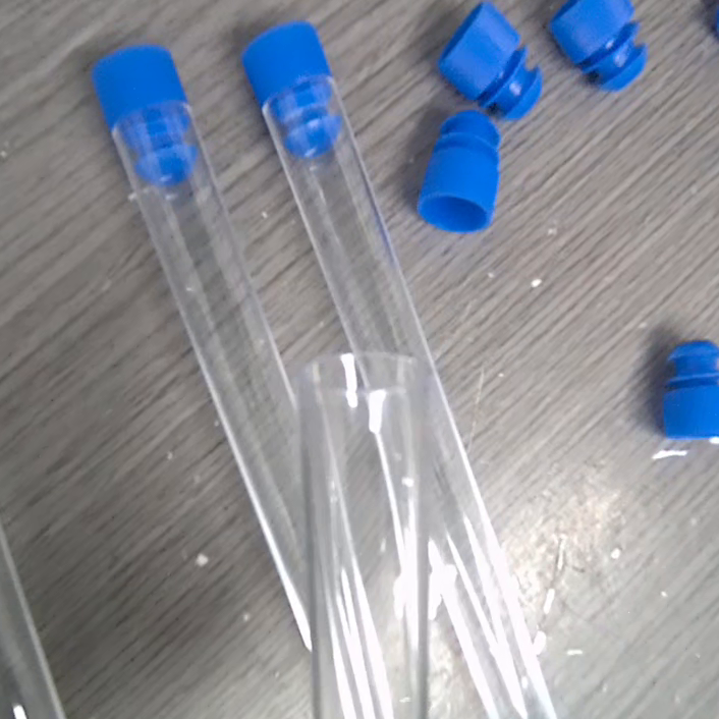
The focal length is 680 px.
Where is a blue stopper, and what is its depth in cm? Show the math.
Pixel: (142, 88)
Edges: (110, 129), (187, 103)
Span in pixels = √((187 - 110)² + (129 - 103)²) = 81 px
Physical span ≈ 1.5 cm
Depth = focal length × physical span / span in pixels = 680 × 1.5 / 81 = 12.6 cm
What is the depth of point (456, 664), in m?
0.151
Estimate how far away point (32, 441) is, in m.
0.129
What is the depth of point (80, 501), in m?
0.131
